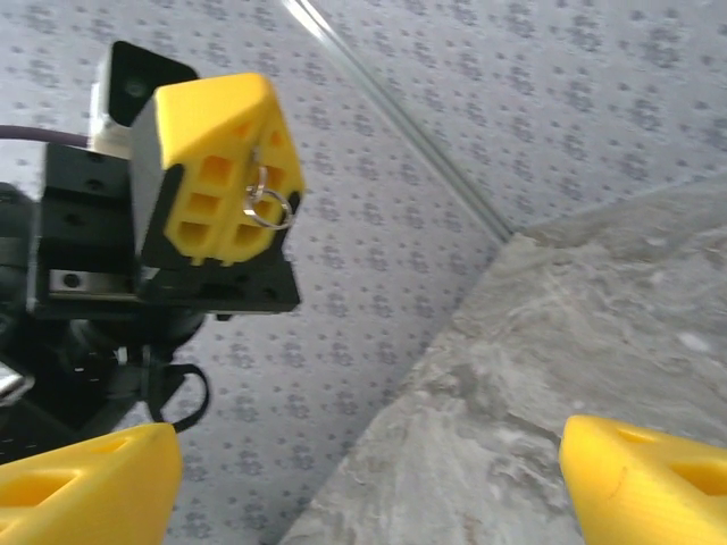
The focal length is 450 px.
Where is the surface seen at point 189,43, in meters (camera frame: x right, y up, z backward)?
(-0.303, 0.395, -0.757)

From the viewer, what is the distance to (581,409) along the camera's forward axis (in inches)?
16.62

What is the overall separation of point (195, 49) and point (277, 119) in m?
0.751

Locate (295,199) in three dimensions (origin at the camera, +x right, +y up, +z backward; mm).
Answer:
(-26, 27, -165)

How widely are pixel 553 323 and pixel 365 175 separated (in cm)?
44.9

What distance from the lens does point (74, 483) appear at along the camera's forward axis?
6.7 centimetres

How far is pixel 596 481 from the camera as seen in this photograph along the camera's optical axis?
0.266ft

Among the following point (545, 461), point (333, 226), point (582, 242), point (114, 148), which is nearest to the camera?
point (114, 148)

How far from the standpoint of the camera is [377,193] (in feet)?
2.788

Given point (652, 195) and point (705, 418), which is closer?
point (705, 418)

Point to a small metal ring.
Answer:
(269,207)

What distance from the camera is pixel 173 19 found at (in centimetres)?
75.1

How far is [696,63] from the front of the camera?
484 mm

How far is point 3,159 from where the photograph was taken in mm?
648

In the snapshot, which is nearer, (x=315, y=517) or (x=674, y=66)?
(x=674, y=66)

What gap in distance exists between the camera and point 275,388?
0.744 metres

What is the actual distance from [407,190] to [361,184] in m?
0.095

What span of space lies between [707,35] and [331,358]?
66.2cm
